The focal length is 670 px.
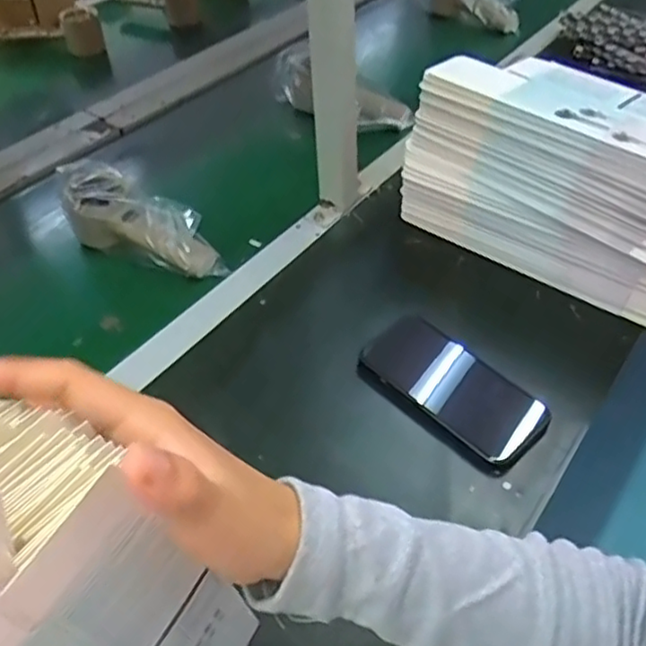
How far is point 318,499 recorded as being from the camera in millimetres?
279

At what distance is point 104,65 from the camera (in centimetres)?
106.4

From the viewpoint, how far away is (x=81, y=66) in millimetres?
1076

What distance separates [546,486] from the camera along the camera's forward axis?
1.567 feet

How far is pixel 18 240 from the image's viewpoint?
0.79 meters

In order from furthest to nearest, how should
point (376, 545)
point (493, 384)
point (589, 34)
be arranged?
1. point (589, 34)
2. point (493, 384)
3. point (376, 545)

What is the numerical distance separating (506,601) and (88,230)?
0.54 metres

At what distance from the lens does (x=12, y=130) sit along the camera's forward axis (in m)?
1.14

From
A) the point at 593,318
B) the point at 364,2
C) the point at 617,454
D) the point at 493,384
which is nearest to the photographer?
the point at 493,384

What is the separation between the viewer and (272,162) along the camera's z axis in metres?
0.88

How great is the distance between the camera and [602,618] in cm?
31.3

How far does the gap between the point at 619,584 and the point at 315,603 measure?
0.15 meters

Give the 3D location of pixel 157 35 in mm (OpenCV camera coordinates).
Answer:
(-286, -498, 1155)

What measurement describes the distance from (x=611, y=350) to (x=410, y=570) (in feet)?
1.27

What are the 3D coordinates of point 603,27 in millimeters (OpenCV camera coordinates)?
(405, -427, 965)

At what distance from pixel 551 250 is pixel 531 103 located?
13.1cm

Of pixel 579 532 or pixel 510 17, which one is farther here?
pixel 579 532

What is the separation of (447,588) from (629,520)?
1.86 meters

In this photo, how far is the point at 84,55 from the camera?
105.7 centimetres

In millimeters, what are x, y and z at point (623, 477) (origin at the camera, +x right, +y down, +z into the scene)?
(836, 431, 1859)

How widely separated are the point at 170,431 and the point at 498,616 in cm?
17.2

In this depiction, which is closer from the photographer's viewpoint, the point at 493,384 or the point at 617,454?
the point at 493,384
